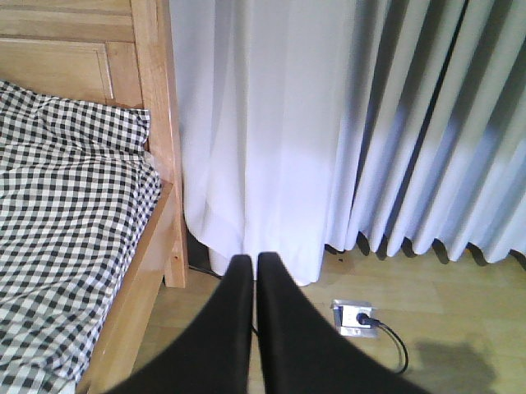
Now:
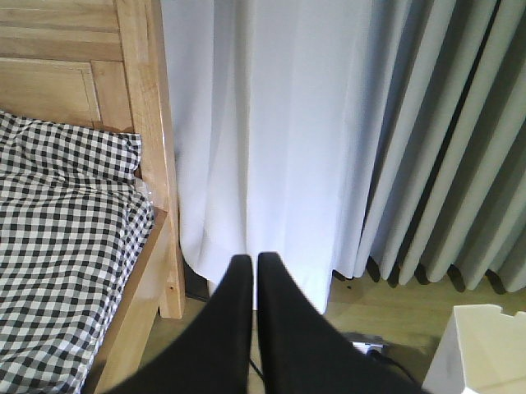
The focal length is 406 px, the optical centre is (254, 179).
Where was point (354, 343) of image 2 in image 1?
[345, 307]
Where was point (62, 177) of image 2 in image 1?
[79, 147]
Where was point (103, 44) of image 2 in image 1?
[116, 26]
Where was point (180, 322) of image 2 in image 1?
[184, 291]
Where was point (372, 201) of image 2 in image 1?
[361, 177]
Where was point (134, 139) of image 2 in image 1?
[143, 114]
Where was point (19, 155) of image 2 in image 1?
[41, 127]
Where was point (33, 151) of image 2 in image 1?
[53, 124]
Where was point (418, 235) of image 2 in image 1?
[404, 209]
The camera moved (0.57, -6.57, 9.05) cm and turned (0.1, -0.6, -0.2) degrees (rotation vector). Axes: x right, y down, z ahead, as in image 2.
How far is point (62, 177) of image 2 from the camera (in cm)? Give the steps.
Same point in image 1: (79, 147)
Lens distortion: small
Without the rotation = (79, 147) rotated by (-0.1, 0.6, 0.2) degrees = (84, 147)
Disparity in y = 147 − 177 = -30 px
Pixels from centre = 147 − 179 = -32 px
Depth = (focal length × move down − pixels from centre × move ahead) ÷ disparity = (406 × (-6.57) − (-32) × 9.05) ÷ (-30) = (-2667.42 − (-289.6)) ÷ (-30) = -2377.82 ÷ (-30) = 79.3 cm
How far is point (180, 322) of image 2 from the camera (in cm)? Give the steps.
Same point in image 1: (184, 291)
Lens distortion: small
Without the rotation = (184, 291) rotated by (-0.1, 0.6, 0.2) degrees = (188, 291)
Disparity in y = 291 − 322 = -31 px
Pixels from centre = 291 − 179 = 112 px
Depth = (focal length × move down − pixels from centre × move ahead) ÷ disparity = (406 × (-6.57) − 112 × 9.05) ÷ (-31) = (-2667.42 − 1013.6) ÷ (-31) = -3681.02 ÷ (-31) = 118.7 cm
